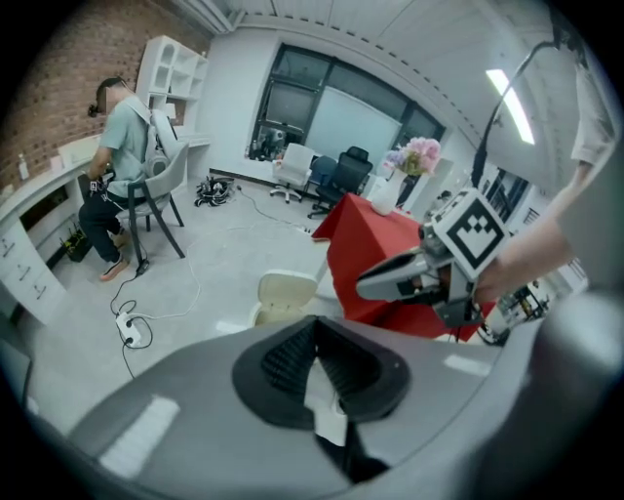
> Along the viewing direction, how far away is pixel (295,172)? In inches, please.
90.0 inches
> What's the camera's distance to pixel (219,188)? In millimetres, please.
1660 millimetres
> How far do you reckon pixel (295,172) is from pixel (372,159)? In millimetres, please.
1606 millimetres
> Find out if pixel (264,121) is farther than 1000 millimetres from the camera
yes
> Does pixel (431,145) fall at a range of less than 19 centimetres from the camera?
no
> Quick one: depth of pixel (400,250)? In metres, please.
0.393 metres
